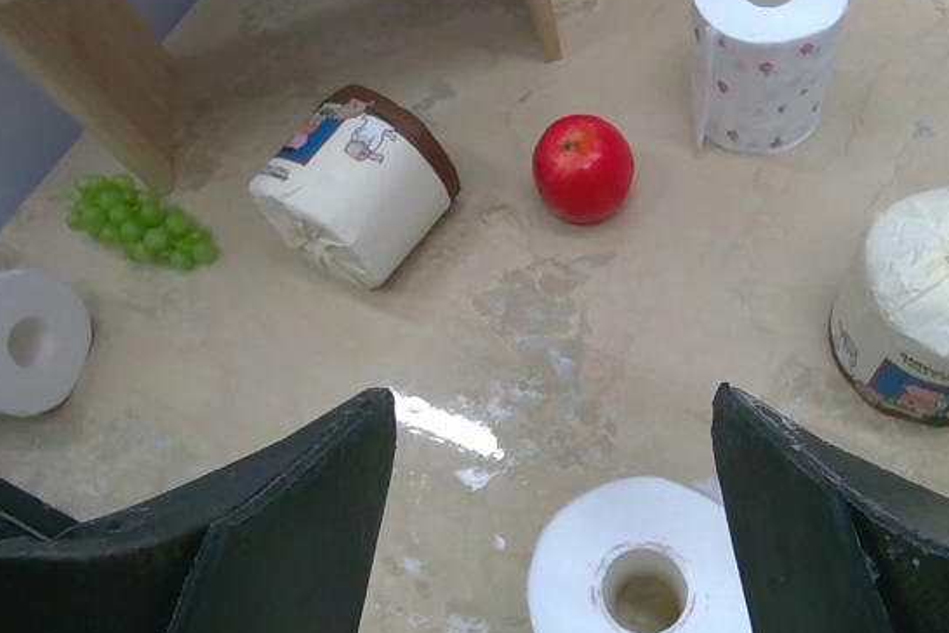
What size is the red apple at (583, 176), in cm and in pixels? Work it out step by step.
Actual size ~ 7.9 cm
Edge pixels: (583, 115), (583, 223)
Size in pixels = 223 - 115 = 108 px
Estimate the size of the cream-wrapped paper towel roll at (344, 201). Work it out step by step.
Actual size ~ 13.6 cm
Edge pixels: (300, 251), (418, 121)
Size in pixels = sqrt((418 - 300)**2 + (251 - 121)**2) = 176 px
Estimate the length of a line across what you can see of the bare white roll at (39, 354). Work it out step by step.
Actual size ~ 10.9 cm
Edge pixels: (39, 272), (39, 413)
Size in pixels = 413 - 272 = 141 px
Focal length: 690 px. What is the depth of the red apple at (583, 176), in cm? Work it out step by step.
Distance from the camera = focal length * actual size / size in pixels = 690 * 7.9 / 108 = 50.5 cm
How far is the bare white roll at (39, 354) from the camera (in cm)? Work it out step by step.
Distance from the camera = focal length * actual size / size in pixels = 690 * 10.9 / 141 = 53.3 cm
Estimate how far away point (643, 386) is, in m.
0.479
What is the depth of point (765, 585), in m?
0.112
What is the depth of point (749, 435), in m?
0.120
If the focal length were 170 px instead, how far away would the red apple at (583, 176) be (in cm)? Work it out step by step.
Distance from the camera = focal length * actual size / size in pixels = 170 * 7.9 / 108 = 12.4 cm
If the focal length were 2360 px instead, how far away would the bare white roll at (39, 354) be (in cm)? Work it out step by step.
Distance from the camera = focal length * actual size / size in pixels = 2360 * 10.9 / 141 = 182.4 cm
